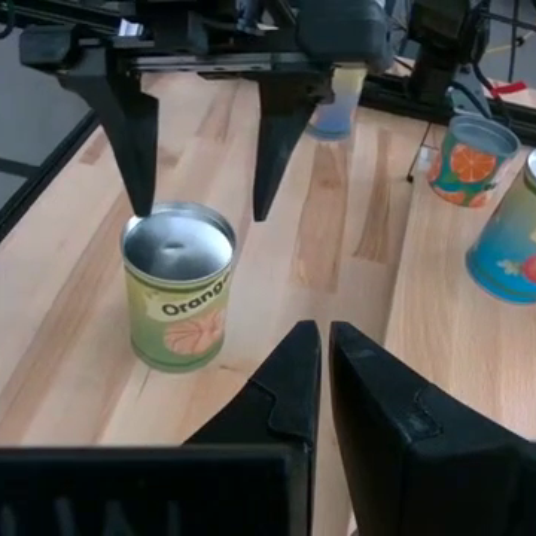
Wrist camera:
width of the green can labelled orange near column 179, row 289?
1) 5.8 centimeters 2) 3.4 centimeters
1)
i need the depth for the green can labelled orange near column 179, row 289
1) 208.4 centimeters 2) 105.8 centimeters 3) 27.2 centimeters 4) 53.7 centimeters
3)
